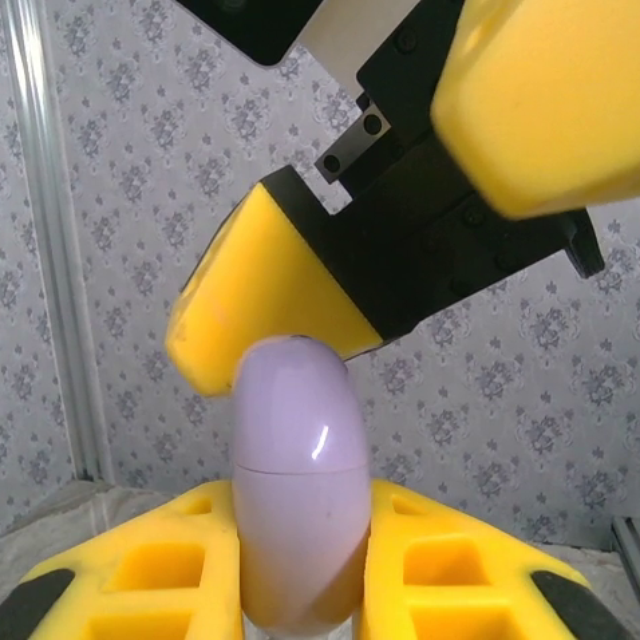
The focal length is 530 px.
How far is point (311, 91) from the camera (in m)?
0.62
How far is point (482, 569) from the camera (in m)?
0.06
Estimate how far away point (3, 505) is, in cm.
68.9
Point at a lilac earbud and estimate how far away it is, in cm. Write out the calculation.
Position in the image: (301, 485)
Edges: (233, 486), (370, 486)
Size in the image = 370 - 233 = 137 px
Actual size ≈ 1.9 cm
Depth = focal length × actual size / size in the image = 530 × 1.9 / 137 = 7.4 cm
